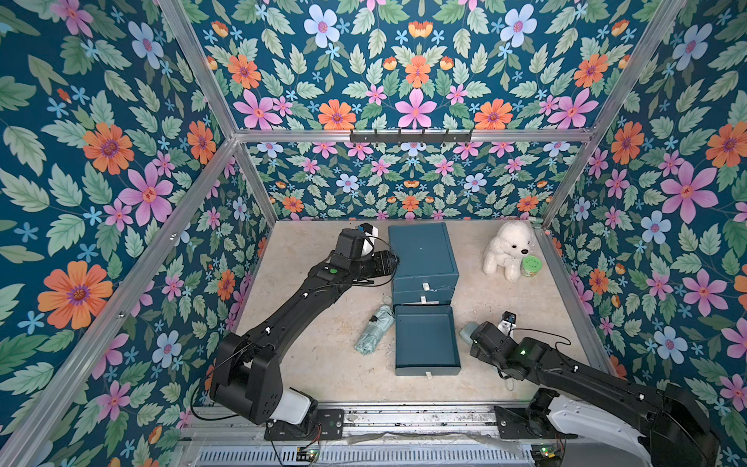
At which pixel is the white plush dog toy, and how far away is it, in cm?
(514, 241), 92.3 cm
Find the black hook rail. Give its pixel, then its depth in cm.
(423, 138), 93.6 cm
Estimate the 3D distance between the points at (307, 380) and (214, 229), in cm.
54.4
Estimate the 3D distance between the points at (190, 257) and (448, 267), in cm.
72.2
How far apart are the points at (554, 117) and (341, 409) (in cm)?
108.9
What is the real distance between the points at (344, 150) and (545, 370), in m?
0.876
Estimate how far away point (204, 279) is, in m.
0.852
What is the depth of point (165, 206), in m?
0.704
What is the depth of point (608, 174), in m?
0.914
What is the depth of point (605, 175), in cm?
92.6
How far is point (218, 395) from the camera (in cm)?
44.3
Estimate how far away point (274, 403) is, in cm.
46.4
